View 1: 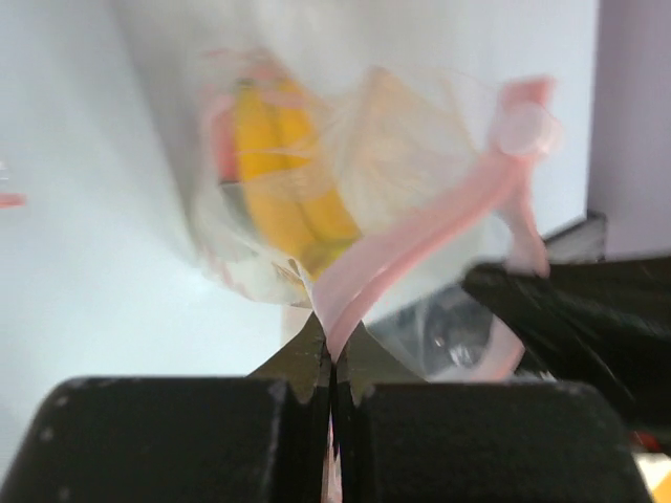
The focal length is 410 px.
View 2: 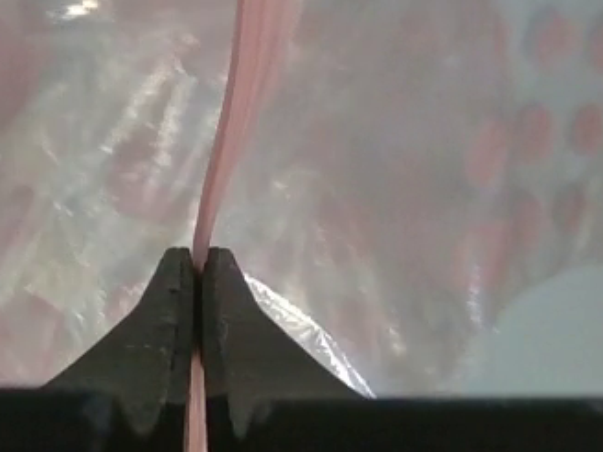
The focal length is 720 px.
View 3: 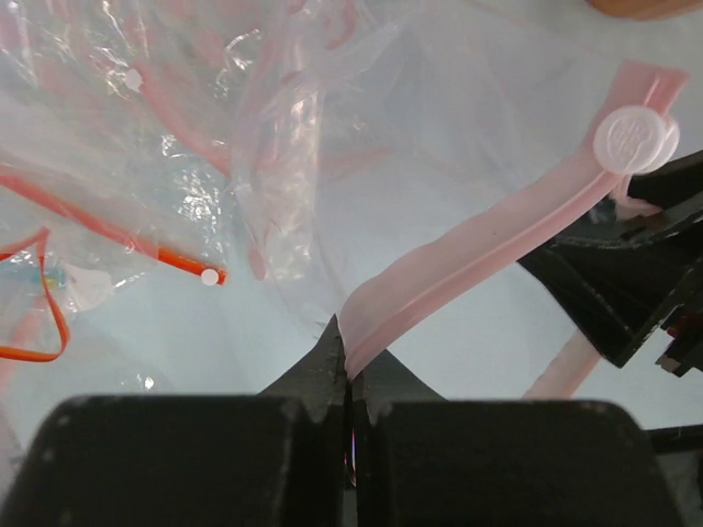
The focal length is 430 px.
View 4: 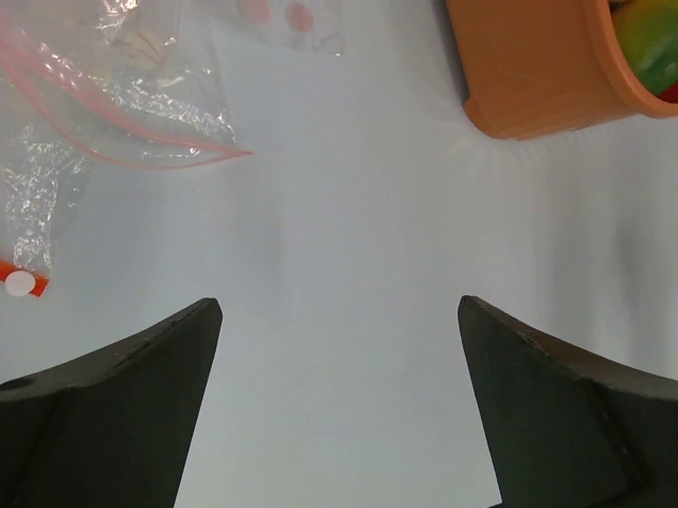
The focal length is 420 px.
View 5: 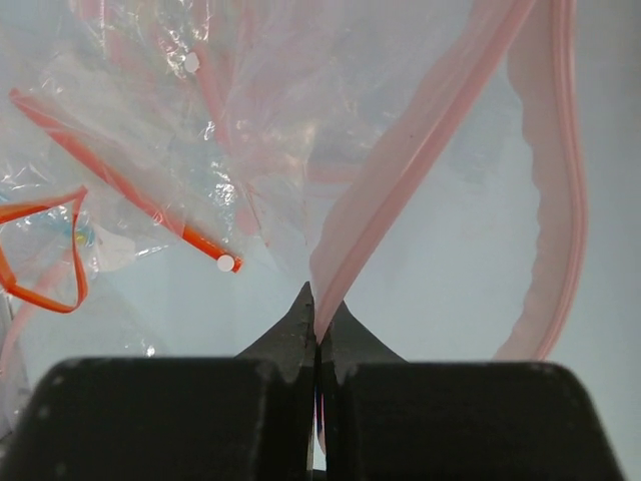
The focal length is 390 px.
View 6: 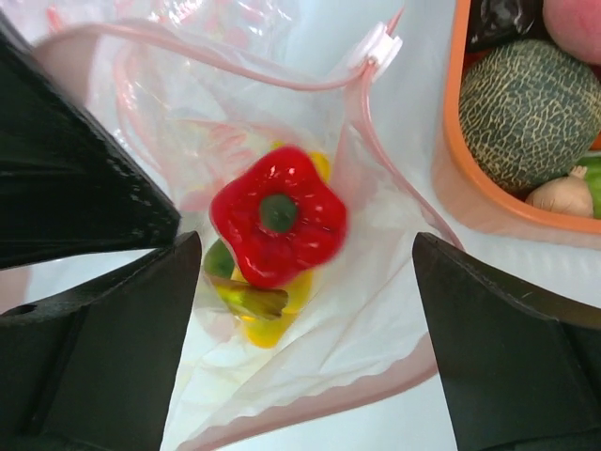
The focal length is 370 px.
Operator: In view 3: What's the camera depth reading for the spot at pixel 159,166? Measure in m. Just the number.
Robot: 0.372
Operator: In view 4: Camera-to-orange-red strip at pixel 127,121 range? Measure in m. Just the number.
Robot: 0.290
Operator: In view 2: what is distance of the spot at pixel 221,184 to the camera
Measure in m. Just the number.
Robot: 0.229
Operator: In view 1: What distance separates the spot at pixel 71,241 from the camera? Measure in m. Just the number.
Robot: 0.299
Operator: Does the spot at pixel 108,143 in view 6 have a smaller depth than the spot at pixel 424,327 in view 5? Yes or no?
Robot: yes
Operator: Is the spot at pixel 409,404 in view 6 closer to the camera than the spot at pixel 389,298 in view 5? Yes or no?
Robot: yes
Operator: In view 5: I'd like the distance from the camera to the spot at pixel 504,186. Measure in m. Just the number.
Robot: 0.321
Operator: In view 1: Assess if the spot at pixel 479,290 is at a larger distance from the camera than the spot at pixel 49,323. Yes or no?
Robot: no
